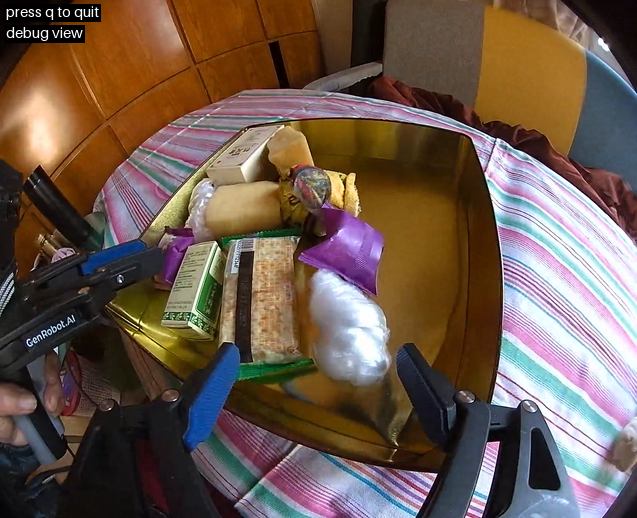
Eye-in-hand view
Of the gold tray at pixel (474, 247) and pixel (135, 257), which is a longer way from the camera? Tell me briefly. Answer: The gold tray at pixel (474, 247) lies farther out.
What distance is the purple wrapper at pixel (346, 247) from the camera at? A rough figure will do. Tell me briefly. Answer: Approximately 15 centimetres.
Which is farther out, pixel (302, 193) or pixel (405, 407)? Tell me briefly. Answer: The more distant is pixel (302, 193).
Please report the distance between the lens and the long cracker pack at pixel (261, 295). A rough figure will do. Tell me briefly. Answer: About 15 centimetres from the camera.
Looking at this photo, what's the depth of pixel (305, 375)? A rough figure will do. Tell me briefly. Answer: Depth: 15 centimetres.
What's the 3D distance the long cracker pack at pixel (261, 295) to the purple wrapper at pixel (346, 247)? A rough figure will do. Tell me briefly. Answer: 6 centimetres or so.
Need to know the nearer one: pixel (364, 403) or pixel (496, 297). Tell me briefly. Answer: Looks like pixel (496, 297).
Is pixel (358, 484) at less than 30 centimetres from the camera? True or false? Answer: True
